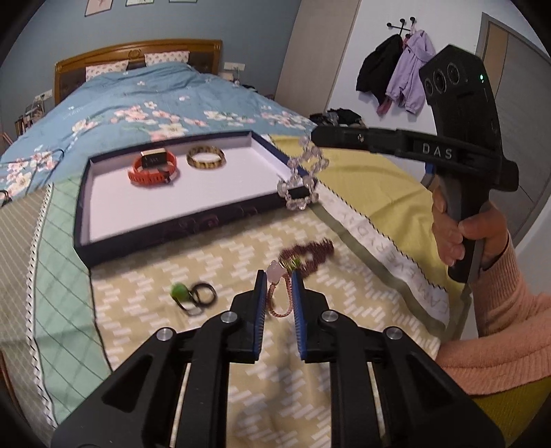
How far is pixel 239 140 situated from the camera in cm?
37.1

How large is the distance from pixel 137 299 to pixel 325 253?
19.6 centimetres

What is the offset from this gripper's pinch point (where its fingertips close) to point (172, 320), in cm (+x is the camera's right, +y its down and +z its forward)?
(-8.3, 4.3, 0.9)

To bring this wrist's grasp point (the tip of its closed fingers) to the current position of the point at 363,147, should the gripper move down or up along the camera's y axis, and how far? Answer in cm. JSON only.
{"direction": "up", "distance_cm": 8.9}

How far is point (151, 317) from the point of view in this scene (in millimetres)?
134

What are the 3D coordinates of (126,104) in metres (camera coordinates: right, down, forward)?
(-0.613, -0.475, 0.594)

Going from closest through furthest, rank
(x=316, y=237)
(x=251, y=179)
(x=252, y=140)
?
(x=316, y=237) → (x=251, y=179) → (x=252, y=140)

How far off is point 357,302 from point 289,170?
220 mm

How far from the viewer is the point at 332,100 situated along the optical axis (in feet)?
5.984

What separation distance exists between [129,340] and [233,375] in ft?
0.277

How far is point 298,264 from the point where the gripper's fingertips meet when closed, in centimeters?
8.5

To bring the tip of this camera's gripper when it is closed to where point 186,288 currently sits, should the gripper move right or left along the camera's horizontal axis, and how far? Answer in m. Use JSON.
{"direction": "left", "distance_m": 0.074}

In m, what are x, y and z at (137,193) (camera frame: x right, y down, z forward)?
(-0.181, -0.037, 0.228)

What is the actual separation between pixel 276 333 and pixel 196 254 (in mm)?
104

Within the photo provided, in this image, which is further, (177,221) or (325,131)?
(177,221)

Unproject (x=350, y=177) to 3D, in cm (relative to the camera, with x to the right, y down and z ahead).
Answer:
(14.1, -8.6, 39.1)

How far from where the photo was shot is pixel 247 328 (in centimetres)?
7.6

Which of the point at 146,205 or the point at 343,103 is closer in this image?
the point at 146,205

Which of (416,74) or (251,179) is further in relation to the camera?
(416,74)

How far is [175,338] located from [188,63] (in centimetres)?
229.7

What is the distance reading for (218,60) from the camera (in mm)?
1698

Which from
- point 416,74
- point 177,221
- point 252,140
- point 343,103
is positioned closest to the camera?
point 177,221

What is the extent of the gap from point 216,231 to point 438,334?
286 mm

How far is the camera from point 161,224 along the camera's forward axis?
0.172 meters

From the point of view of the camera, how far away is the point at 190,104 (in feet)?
2.820

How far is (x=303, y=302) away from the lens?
0.091 metres

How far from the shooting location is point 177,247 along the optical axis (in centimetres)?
19.2
